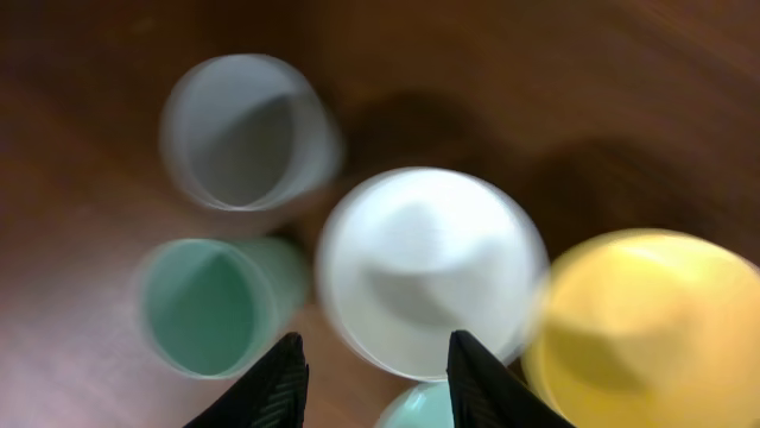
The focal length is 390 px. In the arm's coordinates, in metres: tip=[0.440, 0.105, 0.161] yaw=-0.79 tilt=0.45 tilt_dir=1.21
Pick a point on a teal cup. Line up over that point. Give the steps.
Teal cup: pixel (222, 293)
Where the gripper would land: (429, 253)
Offset right in the image ~ -0.134 m
Offset up in the image ~ -0.027 m
Image right, in the arm's axes = (cos(yaw), sin(yaw)) = (cos(-0.79), sin(-0.79)) = (0.704, -0.710)
Image up, in the arm's axes = (-sin(yaw), cos(yaw)) = (0.710, 0.704)
Move = offset right * image right + offset up * image up = -0.134 * (0.704, -0.710) + (-0.027) * (0.710, 0.704) = (-0.114, 0.076) m
Target = tip + move = (0.440, 0.105) + (-0.114, 0.076) = (0.326, 0.181) m
Distance to move = sqrt((-0.114)**2 + 0.076**2) = 0.137 m
Lined up already (within 0.02 m)? 0.137 >= 0.02, so no
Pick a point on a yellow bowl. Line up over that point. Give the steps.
Yellow bowl: pixel (643, 357)
Where the gripper would land: (429, 253)
Offset right in the image ~ 0.132 m
Offset up in the image ~ -0.058 m
Image right, in the arm's axes = (cos(yaw), sin(yaw)) = (cos(-0.79), sin(-0.79)) = (0.704, -0.710)
Image up, in the arm's axes = (-sin(yaw), cos(yaw)) = (0.710, 0.704)
Move = offset right * image right + offset up * image up = 0.132 * (0.704, -0.710) + (-0.058) * (0.710, 0.704) = (0.052, -0.135) m
Target = tip + move = (0.440, 0.105) + (0.052, -0.135) = (0.492, -0.030) m
Distance to move = sqrt(0.052**2 + (-0.135)**2) = 0.145 m
Lined up already (within 0.02 m)? 0.145 >= 0.02, so no
